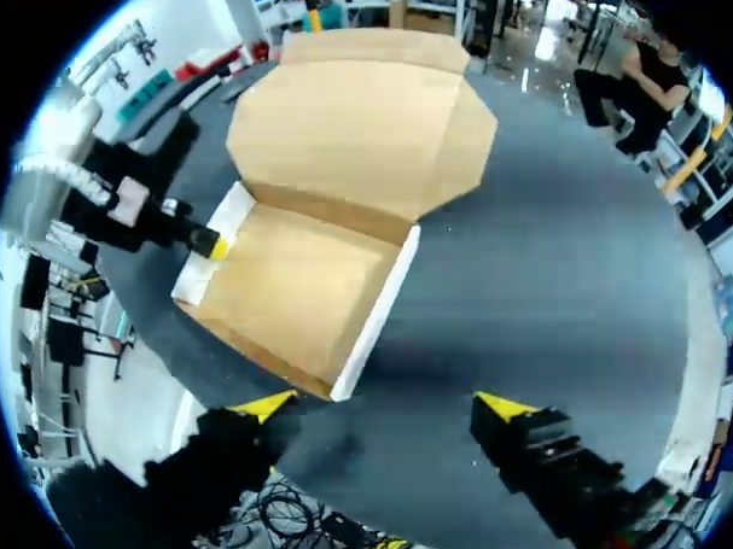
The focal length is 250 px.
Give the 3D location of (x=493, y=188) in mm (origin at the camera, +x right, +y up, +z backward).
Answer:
(138, 99, -244)

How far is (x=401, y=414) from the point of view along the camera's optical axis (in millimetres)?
178

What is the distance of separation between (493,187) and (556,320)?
0.156 m

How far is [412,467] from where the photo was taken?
0.159 m

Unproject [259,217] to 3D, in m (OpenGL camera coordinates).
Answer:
(-0.121, 0.066, -0.264)

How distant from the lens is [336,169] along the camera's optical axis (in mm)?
191

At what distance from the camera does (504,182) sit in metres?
0.246

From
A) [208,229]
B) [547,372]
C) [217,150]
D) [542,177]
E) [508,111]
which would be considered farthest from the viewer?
[217,150]

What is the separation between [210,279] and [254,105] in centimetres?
19.0

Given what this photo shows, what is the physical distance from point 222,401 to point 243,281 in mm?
123

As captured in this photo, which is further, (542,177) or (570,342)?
(542,177)

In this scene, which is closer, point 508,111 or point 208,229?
point 208,229

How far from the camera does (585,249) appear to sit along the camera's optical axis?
0.207 m

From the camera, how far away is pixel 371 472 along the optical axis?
0.161 meters

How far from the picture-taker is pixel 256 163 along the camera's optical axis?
0.220m

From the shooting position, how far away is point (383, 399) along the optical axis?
184 mm

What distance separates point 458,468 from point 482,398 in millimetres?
124

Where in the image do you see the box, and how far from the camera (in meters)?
(298, 281), 0.228 meters
